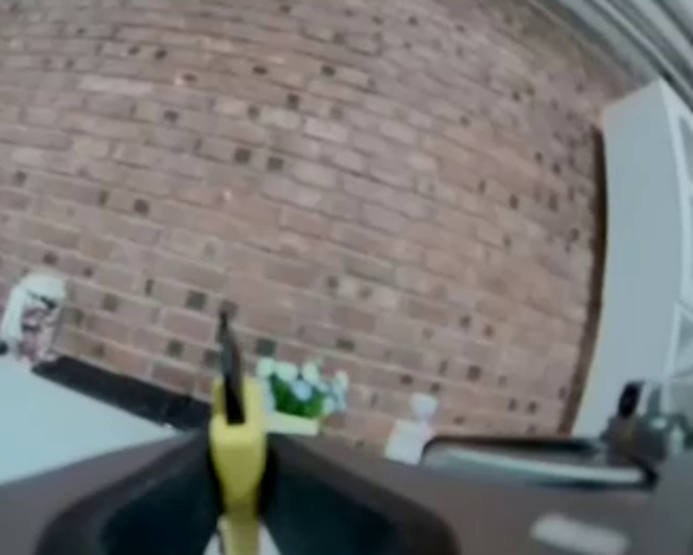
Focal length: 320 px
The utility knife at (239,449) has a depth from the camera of 8.6 cm.
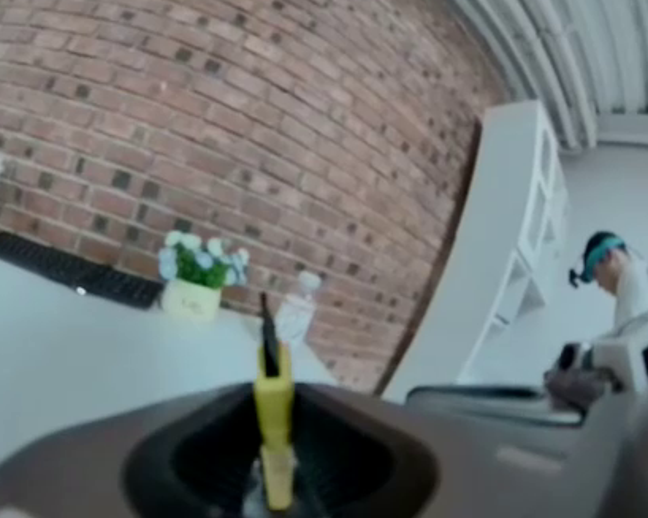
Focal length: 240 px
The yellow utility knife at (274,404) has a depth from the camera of 8.6 cm.
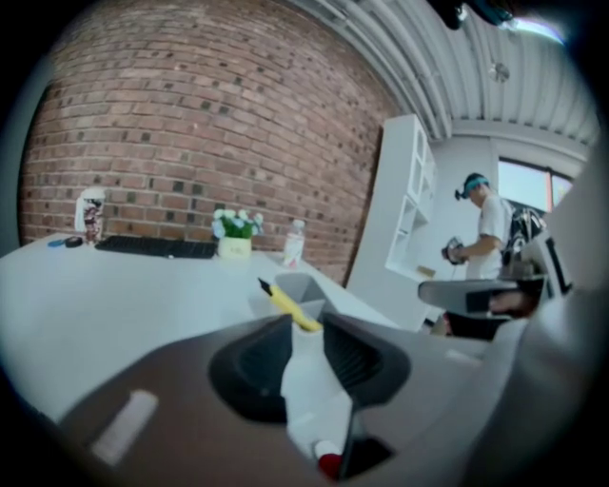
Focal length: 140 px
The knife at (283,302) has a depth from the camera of 16.0 cm.
